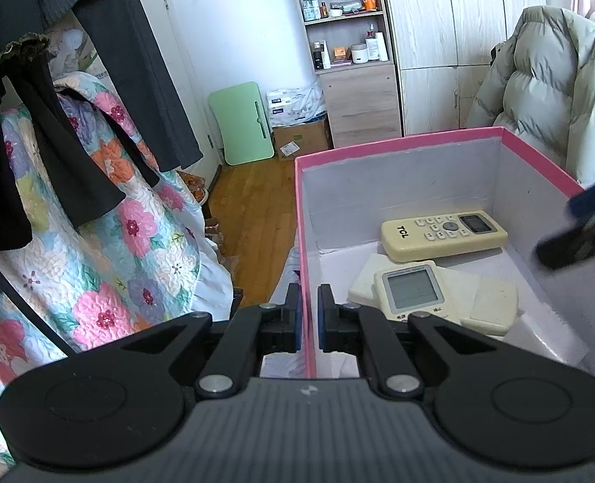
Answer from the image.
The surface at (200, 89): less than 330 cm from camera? Yes
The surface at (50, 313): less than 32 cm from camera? No
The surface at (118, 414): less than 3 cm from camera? No
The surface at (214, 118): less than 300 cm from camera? Yes
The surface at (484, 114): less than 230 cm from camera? Yes
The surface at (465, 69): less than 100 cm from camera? No
